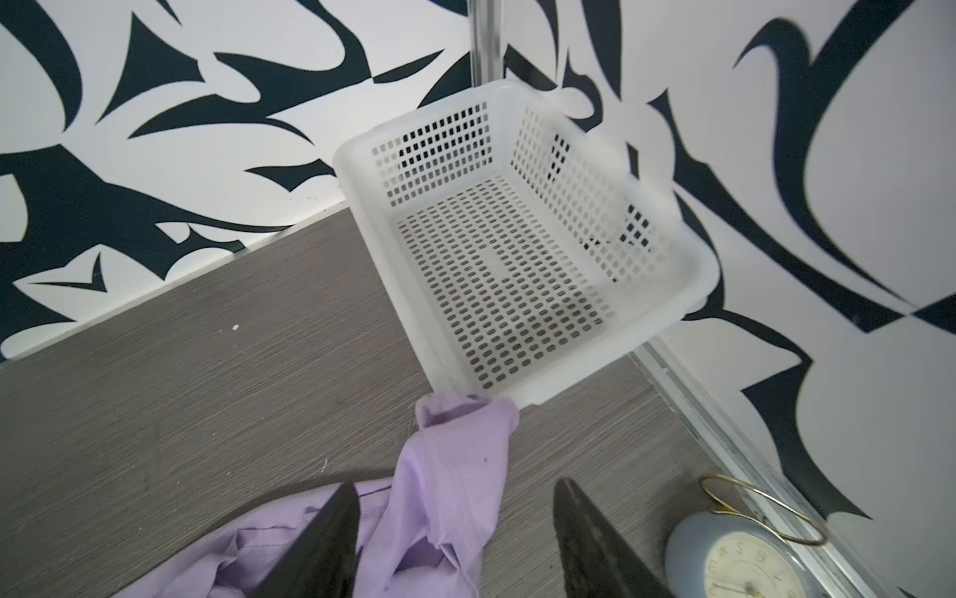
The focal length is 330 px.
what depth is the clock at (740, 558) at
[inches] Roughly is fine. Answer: ~9 inches
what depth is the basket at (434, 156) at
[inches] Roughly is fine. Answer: ~18 inches
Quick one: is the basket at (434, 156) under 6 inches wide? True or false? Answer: false
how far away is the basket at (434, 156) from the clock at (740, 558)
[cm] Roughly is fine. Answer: ~47 centimeters
